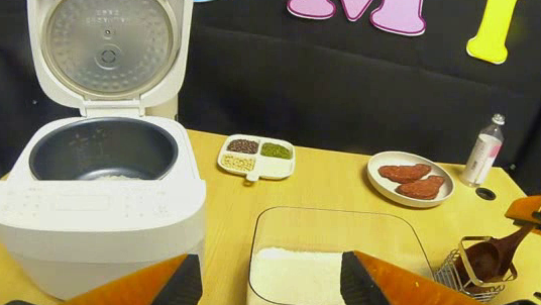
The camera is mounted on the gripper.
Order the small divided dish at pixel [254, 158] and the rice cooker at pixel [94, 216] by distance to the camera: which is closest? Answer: rice cooker
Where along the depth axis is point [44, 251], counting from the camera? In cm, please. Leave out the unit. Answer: 22.0
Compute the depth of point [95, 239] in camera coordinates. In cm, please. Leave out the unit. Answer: 22.8
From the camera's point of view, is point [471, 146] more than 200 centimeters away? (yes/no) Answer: No
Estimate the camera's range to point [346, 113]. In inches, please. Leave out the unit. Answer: 31.4
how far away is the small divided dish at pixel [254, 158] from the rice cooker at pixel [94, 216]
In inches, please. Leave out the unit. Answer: 18.3
